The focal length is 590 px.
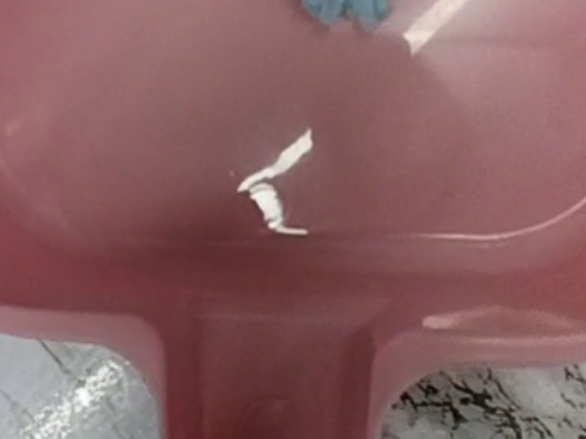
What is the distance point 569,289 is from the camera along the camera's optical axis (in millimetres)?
77

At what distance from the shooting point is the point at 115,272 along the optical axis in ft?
0.293

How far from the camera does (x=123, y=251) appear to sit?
0.096 m

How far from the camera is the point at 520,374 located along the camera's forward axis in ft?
0.341

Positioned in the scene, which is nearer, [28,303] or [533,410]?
[28,303]

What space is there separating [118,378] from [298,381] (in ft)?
0.196

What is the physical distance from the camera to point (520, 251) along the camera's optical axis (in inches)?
3.59

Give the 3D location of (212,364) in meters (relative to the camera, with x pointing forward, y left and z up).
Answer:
(0.069, 0.009, -0.017)

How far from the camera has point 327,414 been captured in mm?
67

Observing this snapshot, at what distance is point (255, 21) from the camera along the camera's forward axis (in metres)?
0.090

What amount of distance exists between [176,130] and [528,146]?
0.189 feet

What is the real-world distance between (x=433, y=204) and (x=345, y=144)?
0.055ft

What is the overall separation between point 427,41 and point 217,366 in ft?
0.191

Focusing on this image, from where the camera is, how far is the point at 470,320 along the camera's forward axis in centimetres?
6.9

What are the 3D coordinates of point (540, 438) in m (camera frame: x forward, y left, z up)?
(0.106, -0.050, -0.044)

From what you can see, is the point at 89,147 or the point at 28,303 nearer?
the point at 28,303

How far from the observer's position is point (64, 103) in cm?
9.5

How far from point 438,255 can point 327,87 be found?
32 millimetres

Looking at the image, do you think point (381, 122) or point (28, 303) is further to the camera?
point (381, 122)

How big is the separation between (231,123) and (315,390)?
4.6cm

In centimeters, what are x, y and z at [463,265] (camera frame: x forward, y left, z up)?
(9.1, -2.7, -0.7)
